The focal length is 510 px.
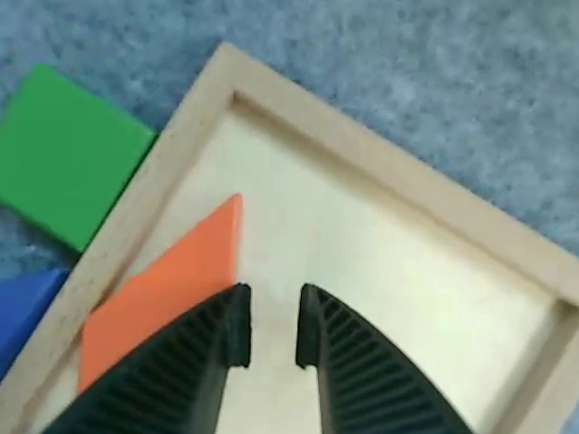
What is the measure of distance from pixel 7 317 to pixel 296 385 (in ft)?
0.24

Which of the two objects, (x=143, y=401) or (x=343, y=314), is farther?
(x=343, y=314)

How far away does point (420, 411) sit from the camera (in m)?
0.09

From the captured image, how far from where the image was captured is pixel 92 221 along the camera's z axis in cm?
12.6

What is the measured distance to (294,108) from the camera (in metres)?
0.13

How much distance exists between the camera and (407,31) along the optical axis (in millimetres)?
138

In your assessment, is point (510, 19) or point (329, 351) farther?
point (510, 19)

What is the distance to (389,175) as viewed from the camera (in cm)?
12.9

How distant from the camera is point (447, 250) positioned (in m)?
0.14

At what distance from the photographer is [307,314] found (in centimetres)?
11.5

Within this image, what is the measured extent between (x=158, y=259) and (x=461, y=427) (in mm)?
77

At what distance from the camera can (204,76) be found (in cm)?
12.8

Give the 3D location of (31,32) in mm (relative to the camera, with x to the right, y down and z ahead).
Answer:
(-69, -50, 137)

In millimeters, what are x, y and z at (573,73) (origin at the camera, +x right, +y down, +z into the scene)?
(77, -39, 139)

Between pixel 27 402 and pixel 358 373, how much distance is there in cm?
8.3

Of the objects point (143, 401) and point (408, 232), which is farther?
point (408, 232)

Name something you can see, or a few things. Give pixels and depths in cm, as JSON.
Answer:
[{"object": "square wooden tray", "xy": [384, 174], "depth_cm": 12.9}]

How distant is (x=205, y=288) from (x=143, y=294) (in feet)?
0.05
